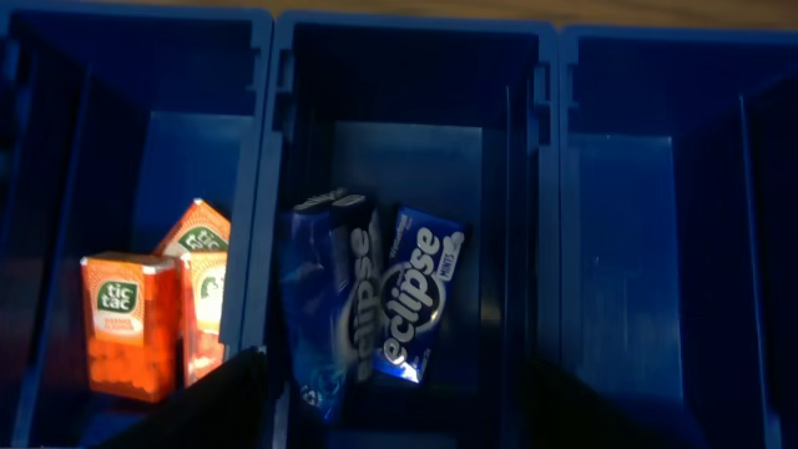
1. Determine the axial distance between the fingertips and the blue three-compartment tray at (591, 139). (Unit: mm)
Around 140 millimetres to go.
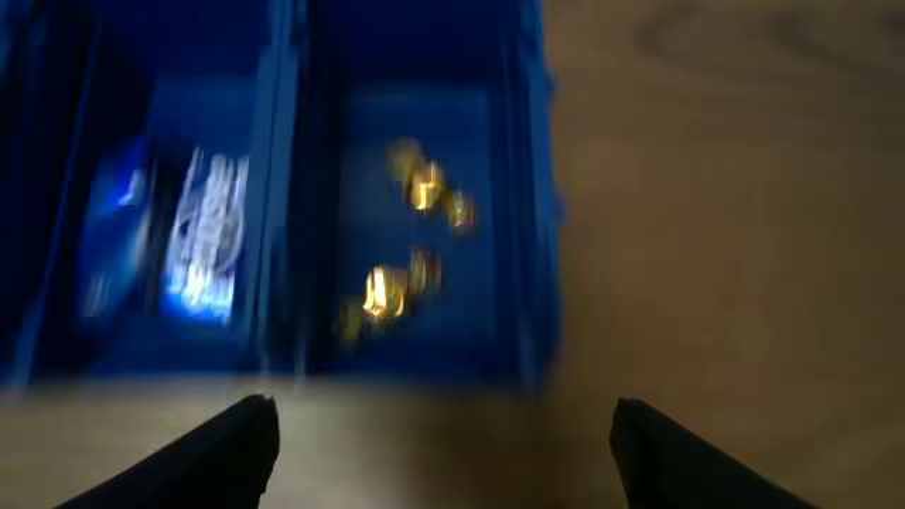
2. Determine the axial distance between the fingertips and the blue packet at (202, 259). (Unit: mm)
Around 96 millimetres to go.
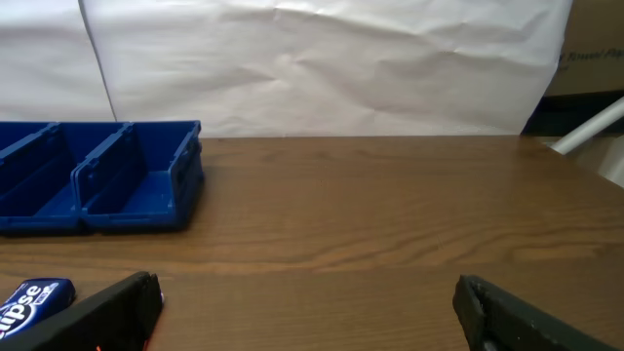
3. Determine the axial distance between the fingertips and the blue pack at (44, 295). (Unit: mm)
Around 107 millimetres to go.
